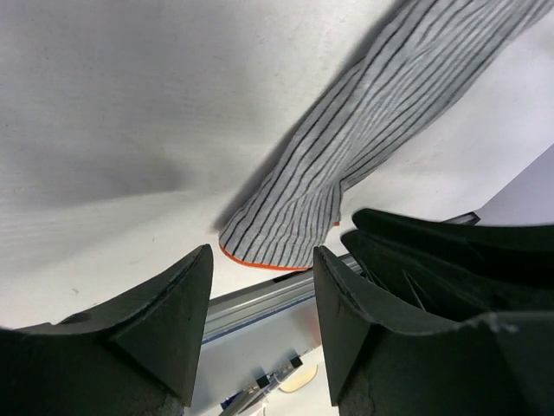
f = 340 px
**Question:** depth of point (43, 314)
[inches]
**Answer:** 7.0 in

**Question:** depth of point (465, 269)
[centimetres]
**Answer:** 18.8 cm

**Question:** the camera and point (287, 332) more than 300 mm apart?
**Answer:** Yep

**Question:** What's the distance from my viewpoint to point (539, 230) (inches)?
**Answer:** 6.9 in

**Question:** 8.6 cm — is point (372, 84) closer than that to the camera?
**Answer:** Nope

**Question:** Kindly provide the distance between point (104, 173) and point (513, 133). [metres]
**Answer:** 0.458 m

